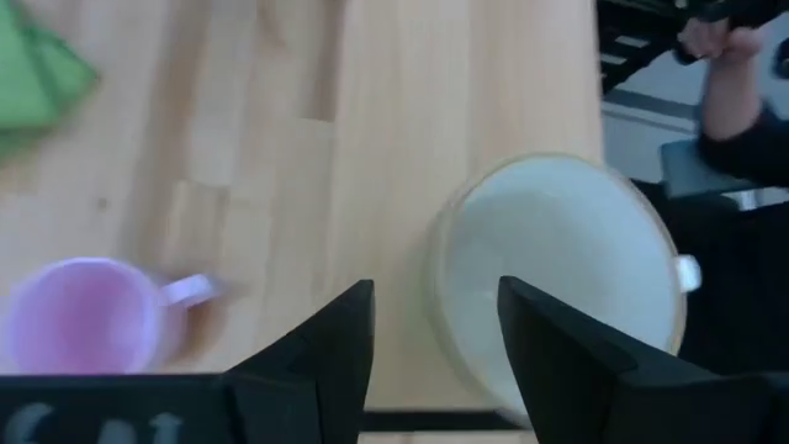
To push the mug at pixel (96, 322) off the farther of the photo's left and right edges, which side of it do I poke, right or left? Left
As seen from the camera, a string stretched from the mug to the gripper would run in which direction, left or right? Right
